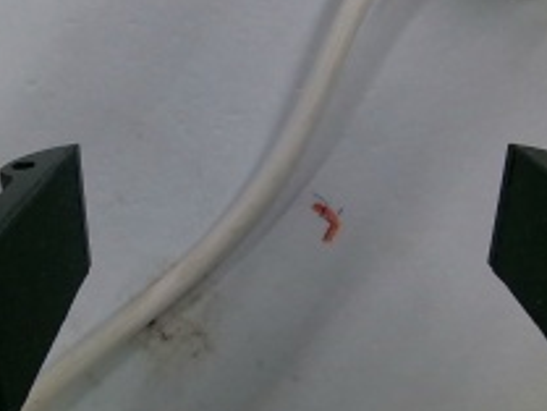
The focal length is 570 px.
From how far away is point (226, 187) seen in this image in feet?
0.524

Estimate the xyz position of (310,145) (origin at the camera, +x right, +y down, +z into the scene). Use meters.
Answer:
(0.010, -0.017, 0.160)

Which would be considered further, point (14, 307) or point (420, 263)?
point (420, 263)

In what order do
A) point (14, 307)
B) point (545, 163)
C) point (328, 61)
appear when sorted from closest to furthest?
point (14, 307) < point (545, 163) < point (328, 61)

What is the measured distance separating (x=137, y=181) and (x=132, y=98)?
0.078ft

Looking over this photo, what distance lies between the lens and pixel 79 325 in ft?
0.527

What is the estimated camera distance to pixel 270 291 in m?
0.161

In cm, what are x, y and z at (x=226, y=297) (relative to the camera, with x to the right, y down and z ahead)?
(-1.3, 2.6, 16.1)

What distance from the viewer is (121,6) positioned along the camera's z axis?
6.17 inches

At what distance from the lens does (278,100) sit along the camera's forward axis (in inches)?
6.26

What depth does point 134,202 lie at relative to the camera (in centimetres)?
15.9

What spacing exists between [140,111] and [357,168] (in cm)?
6.3

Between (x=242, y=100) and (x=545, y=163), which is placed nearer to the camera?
(x=545, y=163)

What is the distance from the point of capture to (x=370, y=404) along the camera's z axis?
6.44 inches

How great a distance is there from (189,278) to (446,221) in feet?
0.240

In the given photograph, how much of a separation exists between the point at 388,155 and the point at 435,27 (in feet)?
0.126

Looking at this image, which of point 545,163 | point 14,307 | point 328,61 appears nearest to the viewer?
point 14,307

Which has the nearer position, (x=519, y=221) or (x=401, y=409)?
(x=519, y=221)

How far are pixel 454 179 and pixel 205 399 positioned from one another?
93 mm

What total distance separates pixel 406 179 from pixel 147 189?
2.87 inches

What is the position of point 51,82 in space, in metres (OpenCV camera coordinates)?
(-0.064, -0.035, 0.157)

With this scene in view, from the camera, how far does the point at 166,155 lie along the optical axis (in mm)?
159

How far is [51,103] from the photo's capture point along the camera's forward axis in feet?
0.517
